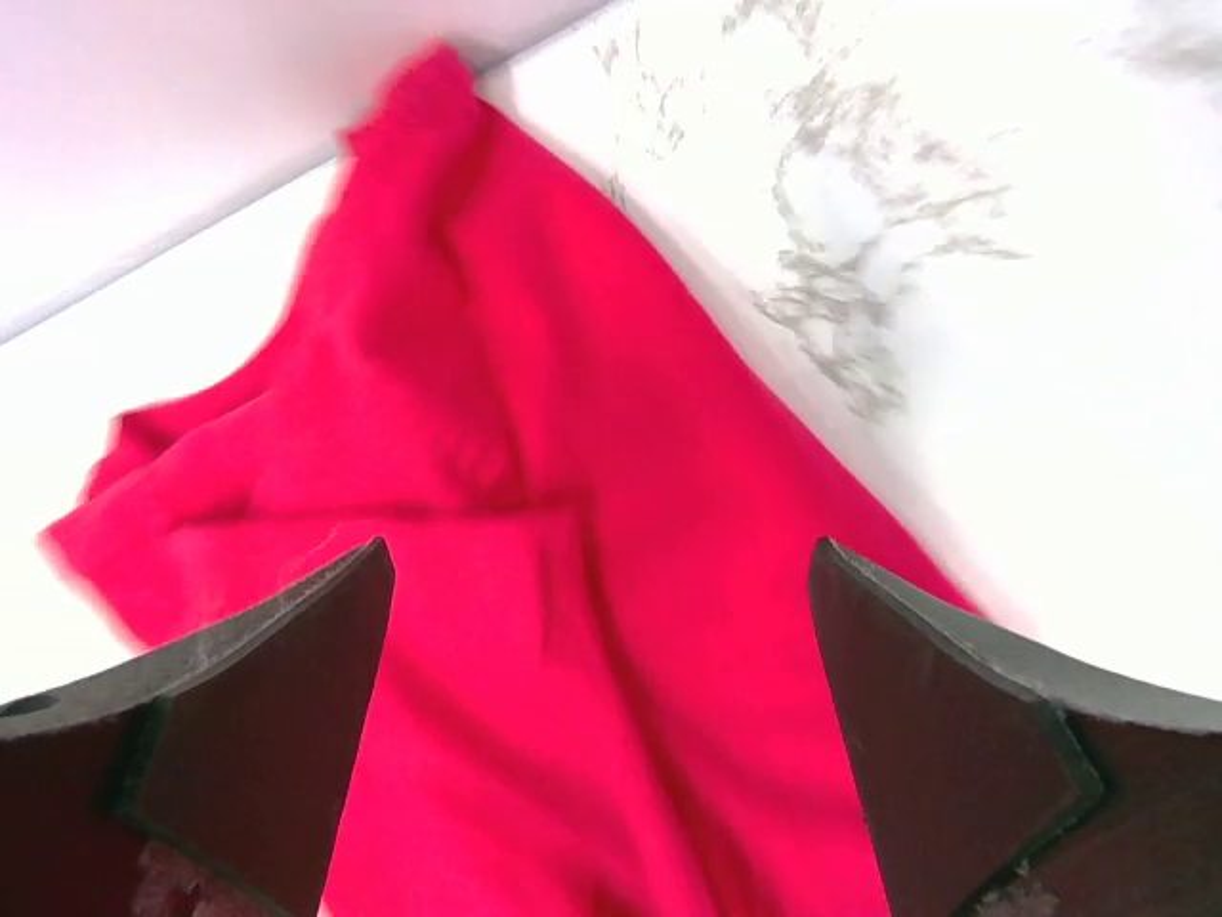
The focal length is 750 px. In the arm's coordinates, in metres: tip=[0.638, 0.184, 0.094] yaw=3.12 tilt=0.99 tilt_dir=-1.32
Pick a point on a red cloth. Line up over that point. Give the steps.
Red cloth: at (489, 386)
Where the gripper would land: (689, 549)
Gap right in the picture ≈ -0.059 m
Gap up in the picture ≈ 0.049 m
Picture right, in the arm's axes = (cos(yaw), sin(yaw)) = (cos(3.12), sin(3.12)) = (-1.000, 0.022)
Picture up, in the arm's axes = (-sin(yaw), cos(yaw)) = (-0.022, -1.000)
Move = gap right × picture right + gap up × picture up = -0.059 × (-1.000, 0.022) + 0.049 × (-0.022, -1.000) = (0.058, -0.050) m
New position = tip + move = (0.638, 0.184) + (0.058, -0.050) = (0.696, 0.134) m
Distance to move = √(0.058² + (-0.050)²) = 0.077 m
Lined up before the move (within 0.02 m)? 0.077 ≥ 0.02, so no
